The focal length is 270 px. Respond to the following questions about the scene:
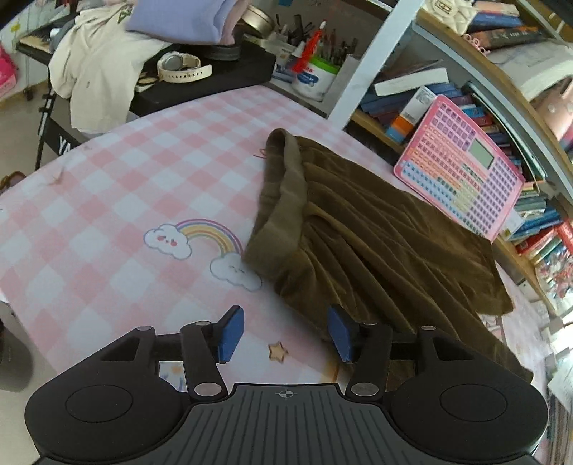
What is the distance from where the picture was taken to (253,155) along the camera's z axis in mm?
331

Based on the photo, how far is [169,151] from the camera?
27.2 centimetres

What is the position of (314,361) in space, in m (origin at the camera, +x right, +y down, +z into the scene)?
(0.021, 0.091, 0.198)

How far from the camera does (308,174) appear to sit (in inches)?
12.06

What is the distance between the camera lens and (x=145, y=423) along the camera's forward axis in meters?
0.043

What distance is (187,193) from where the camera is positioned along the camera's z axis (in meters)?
0.246

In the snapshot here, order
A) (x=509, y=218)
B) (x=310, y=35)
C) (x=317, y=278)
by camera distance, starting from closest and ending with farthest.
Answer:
(x=317, y=278) < (x=509, y=218) < (x=310, y=35)

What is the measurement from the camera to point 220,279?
0.208 metres

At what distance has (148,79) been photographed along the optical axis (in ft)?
1.080

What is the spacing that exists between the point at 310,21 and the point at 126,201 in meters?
0.757

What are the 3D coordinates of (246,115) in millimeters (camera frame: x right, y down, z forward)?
(-66, -213, 394)

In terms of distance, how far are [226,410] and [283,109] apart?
517 mm

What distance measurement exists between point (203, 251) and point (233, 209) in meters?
0.062

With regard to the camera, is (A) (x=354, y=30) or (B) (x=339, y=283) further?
(A) (x=354, y=30)

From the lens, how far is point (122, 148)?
0.799 feet

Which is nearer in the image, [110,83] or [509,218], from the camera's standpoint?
[110,83]

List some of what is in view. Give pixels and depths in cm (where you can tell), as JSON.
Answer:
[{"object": "waistband", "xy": [283, 200]}, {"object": "pink checked table cover", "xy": [107, 200], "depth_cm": 20.1}, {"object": "white pen pot", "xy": [315, 77], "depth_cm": 52.5}, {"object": "watch", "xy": [179, 66], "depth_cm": 35.3}]

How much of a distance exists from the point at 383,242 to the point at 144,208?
9.27 inches
